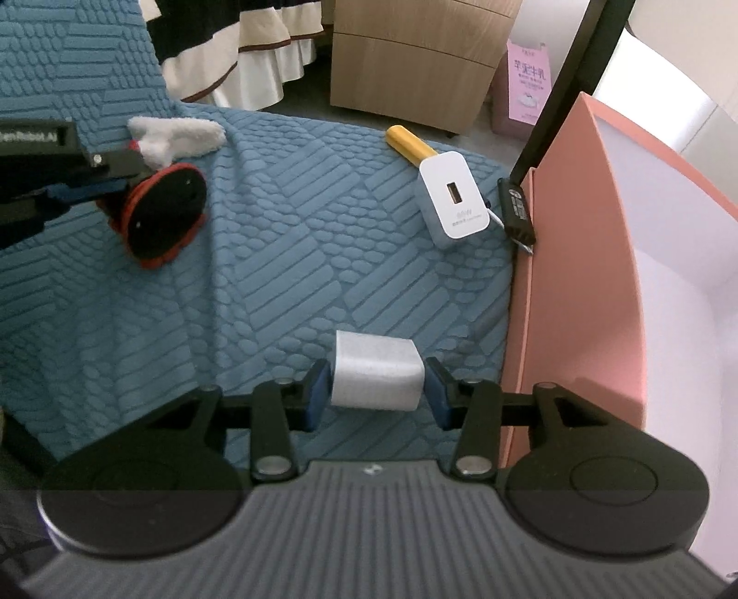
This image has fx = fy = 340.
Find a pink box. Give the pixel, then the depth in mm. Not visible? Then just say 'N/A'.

(580, 277), 148 millimeters

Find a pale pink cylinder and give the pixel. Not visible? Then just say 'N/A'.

N/A

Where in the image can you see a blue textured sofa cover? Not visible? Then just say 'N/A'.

(285, 285)

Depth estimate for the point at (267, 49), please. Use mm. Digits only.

472

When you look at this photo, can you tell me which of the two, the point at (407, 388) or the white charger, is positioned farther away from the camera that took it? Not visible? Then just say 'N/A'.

white charger

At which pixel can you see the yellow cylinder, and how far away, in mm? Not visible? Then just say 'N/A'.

(411, 142), 276 millimeters

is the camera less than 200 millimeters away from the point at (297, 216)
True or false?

false

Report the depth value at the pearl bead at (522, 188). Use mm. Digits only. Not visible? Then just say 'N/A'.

N/A

